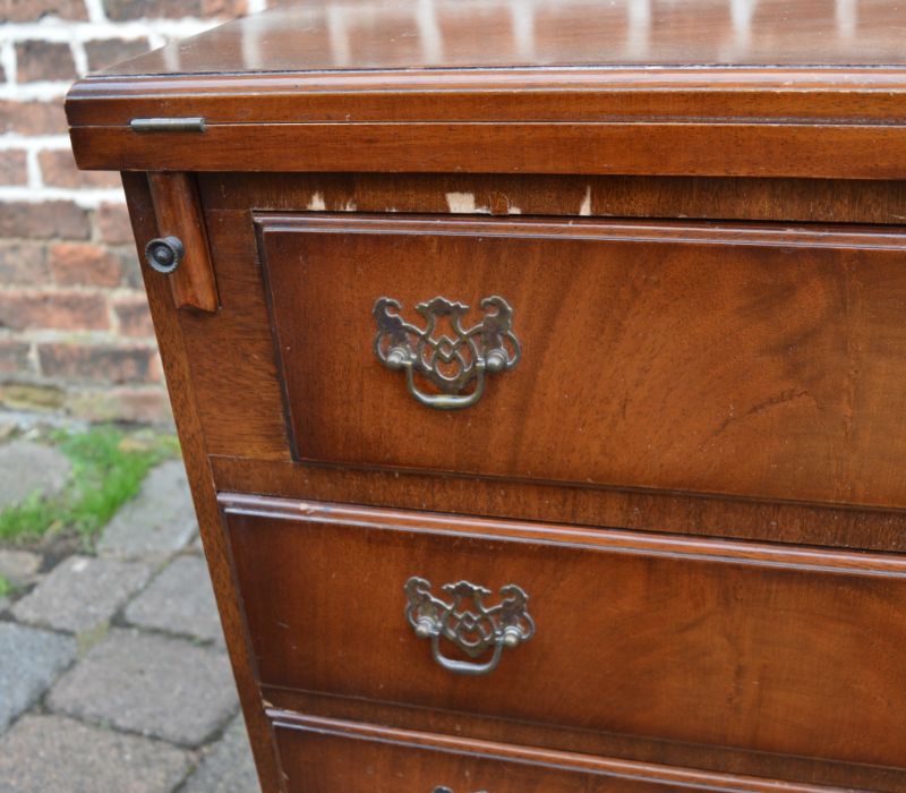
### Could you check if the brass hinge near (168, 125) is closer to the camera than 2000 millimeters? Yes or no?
Yes

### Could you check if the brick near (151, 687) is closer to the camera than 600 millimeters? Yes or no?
No

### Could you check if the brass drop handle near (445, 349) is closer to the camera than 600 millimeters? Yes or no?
No

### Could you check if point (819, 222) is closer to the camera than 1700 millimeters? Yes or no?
Yes

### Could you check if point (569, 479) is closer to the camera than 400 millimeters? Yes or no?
No

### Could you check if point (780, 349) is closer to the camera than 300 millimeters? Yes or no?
No

